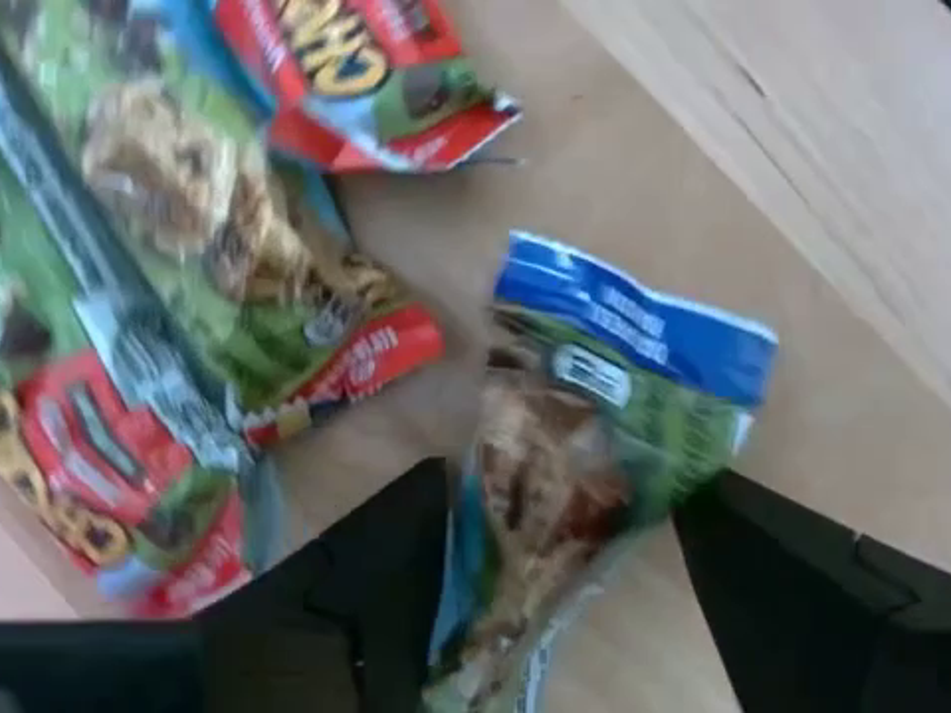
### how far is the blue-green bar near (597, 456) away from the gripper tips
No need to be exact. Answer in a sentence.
The blue-green bar near (597, 456) is located 1 inch from the end effector's fingertips.

